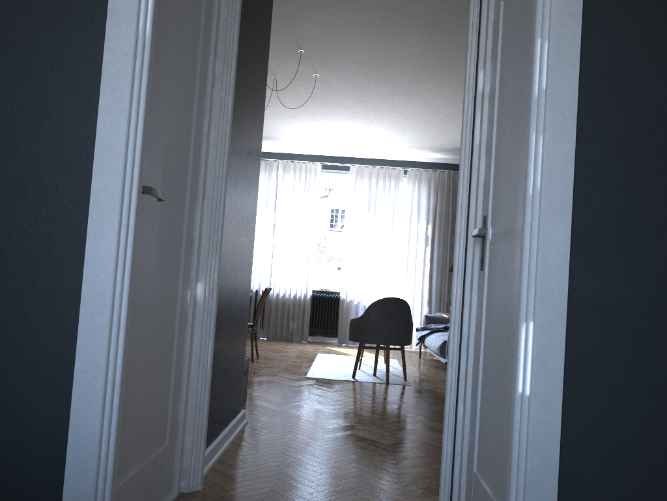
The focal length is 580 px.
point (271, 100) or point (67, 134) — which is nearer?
point (67, 134)

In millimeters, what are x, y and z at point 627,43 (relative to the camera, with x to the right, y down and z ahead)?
(729, -535, 1431)

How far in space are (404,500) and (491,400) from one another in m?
0.73

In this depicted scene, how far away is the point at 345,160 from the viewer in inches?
362

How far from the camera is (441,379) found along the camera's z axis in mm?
5942

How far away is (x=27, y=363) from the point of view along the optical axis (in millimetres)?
1441

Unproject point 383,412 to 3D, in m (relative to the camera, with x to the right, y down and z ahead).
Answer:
(0.36, 1.09, 4.11)

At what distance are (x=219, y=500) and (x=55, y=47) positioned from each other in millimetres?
1691

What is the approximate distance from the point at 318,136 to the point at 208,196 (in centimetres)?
611

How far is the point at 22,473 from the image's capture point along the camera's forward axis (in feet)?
4.68

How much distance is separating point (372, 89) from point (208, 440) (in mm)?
4478

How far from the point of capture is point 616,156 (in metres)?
1.42

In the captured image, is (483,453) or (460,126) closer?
(483,453)

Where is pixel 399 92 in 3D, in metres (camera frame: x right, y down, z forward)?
(0.71, -1.80, 6.23)

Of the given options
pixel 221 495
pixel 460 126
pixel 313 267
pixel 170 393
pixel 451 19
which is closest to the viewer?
pixel 170 393

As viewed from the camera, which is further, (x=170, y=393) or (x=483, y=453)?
(x=170, y=393)

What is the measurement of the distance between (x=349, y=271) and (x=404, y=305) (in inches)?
135

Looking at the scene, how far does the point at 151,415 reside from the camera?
6.47ft

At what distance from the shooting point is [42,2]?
1488mm

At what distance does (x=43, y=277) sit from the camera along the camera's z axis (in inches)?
57.1

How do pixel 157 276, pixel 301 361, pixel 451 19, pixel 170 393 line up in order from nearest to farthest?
pixel 157 276 < pixel 170 393 < pixel 451 19 < pixel 301 361

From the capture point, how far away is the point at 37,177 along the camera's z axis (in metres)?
1.46

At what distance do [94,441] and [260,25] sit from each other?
2.59 meters
